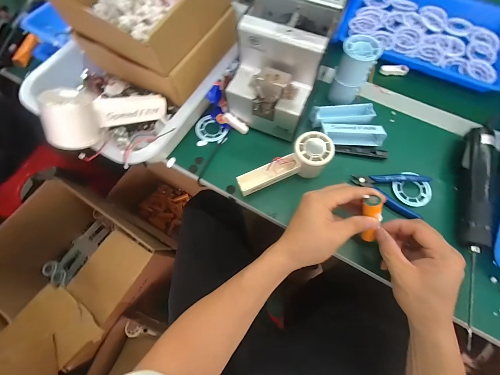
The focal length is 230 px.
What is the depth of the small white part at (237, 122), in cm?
42.1
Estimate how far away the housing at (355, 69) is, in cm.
40.4
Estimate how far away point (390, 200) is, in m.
0.365
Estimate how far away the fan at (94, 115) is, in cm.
32.7
